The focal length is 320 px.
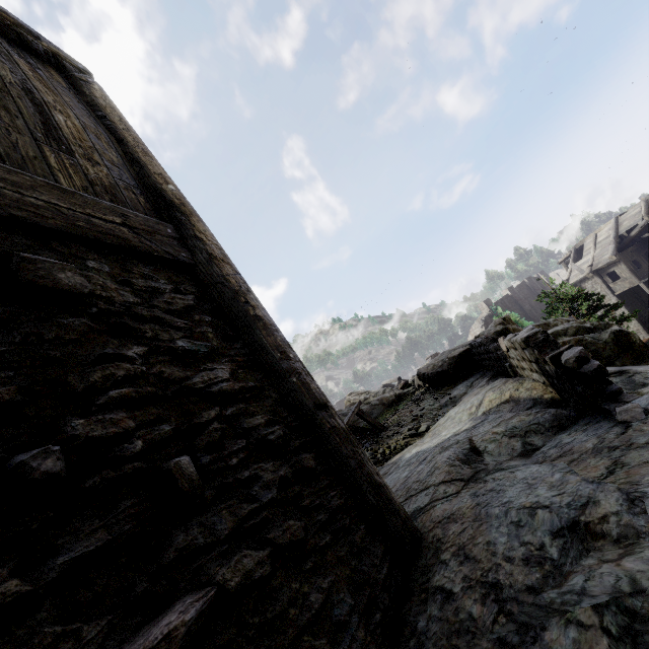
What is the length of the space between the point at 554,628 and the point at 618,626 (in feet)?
0.69

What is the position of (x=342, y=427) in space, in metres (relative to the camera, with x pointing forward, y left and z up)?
(2.37, -0.13, -0.75)

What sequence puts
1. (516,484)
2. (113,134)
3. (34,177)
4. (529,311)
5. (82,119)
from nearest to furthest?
1. (34,177)
2. (516,484)
3. (82,119)
4. (113,134)
5. (529,311)

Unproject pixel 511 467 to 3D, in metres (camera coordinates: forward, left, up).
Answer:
(2.47, -1.43, -1.09)

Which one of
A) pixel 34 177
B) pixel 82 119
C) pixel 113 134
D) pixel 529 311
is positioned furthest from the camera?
pixel 529 311

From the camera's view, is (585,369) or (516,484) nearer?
(516,484)

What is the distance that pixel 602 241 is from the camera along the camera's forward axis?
31.5 metres

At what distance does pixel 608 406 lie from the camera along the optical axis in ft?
7.96

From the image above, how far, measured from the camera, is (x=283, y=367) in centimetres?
235

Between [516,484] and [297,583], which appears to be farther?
[516,484]

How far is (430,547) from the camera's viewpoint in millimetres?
2070

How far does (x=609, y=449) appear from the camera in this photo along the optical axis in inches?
79.0

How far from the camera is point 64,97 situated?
2656 mm

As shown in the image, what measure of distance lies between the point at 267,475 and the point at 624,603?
143 cm

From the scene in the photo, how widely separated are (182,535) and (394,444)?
527cm

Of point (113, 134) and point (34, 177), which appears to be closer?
point (34, 177)

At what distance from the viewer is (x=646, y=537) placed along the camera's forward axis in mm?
1271

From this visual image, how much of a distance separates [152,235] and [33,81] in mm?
1551

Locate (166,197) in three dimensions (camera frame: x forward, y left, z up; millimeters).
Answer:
(2738, 1331, 1074)

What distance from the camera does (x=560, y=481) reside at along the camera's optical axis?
1.93m

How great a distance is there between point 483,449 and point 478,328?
4862 cm

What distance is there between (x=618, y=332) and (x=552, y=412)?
6.88 meters

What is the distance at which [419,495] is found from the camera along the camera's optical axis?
9.51 feet
